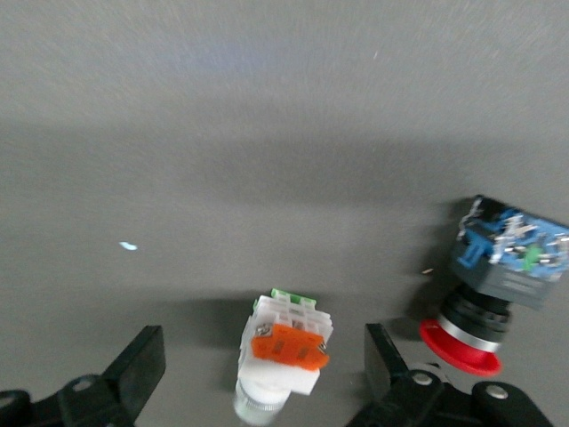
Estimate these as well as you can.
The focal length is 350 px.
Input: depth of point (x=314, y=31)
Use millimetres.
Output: roughly 134 millimetres
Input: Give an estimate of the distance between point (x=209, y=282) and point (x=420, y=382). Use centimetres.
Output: roughly 10.6 centimetres
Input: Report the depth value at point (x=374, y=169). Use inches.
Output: roughly 6.1 inches
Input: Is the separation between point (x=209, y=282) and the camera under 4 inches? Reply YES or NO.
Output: NO
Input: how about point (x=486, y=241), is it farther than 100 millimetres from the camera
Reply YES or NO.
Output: YES
